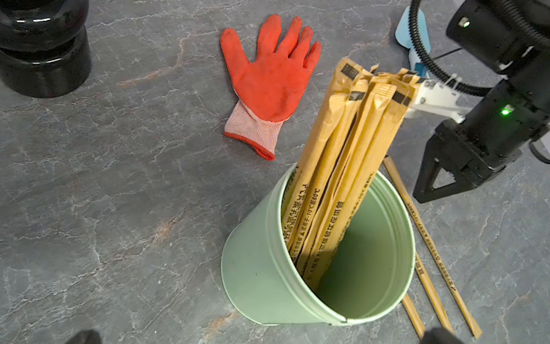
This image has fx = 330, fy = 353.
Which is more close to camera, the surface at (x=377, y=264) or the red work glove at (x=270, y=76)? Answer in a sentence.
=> It's the surface at (x=377, y=264).
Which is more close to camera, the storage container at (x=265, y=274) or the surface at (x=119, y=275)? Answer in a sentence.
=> It's the storage container at (x=265, y=274).
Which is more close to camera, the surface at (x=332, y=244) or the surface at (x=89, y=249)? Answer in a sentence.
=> It's the surface at (x=332, y=244).
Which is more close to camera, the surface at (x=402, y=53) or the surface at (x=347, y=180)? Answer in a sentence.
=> It's the surface at (x=347, y=180).
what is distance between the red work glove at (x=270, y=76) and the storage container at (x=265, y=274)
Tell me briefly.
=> About 11.1 inches.
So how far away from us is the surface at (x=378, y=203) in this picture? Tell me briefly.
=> Maybe 9.2 inches.
